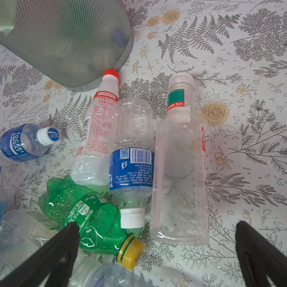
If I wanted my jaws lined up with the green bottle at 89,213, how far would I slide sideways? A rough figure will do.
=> 8 centimetres to the left
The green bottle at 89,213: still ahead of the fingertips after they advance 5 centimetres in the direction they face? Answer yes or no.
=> Yes
